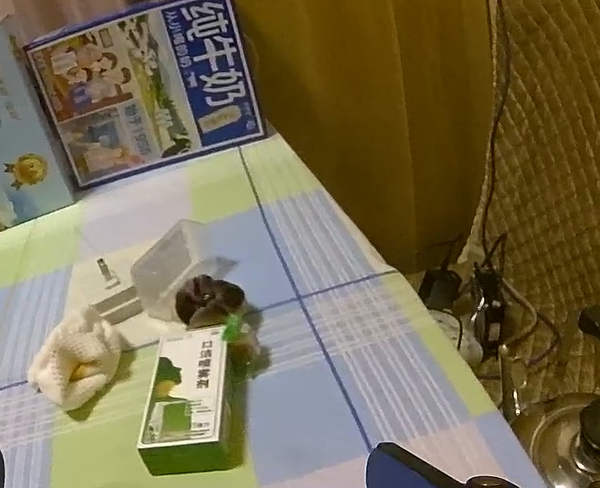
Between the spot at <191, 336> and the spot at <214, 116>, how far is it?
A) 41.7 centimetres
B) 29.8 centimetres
A) 41.7 centimetres
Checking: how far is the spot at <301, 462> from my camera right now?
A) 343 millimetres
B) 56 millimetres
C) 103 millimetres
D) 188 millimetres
A) 343 millimetres
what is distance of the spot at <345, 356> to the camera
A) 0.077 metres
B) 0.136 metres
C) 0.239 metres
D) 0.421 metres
D) 0.421 metres
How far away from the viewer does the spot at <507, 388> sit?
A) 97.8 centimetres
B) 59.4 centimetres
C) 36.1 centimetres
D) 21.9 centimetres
B) 59.4 centimetres
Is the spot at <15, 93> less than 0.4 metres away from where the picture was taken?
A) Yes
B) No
B) No
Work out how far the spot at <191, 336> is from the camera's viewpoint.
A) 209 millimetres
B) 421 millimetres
B) 421 millimetres
